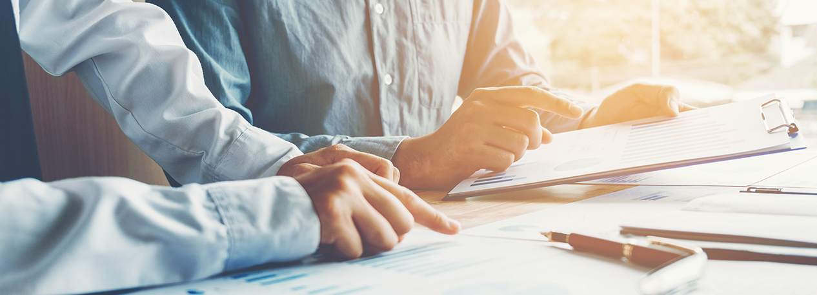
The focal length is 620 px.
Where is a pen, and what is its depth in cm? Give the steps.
Position in the image: (618, 249)
Endpoints: (541, 233), (684, 254)
Span in pixels = sqrt((684 - 541)^2 + (254 - 233)^2) = 145 px
True span: about 10.0 cm
Distance from the camera = focal length * true span / span in pixels = 620 * 10.0 / 145 = 42.8 cm
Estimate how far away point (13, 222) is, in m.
0.383
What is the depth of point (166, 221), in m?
0.413
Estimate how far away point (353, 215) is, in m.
0.461
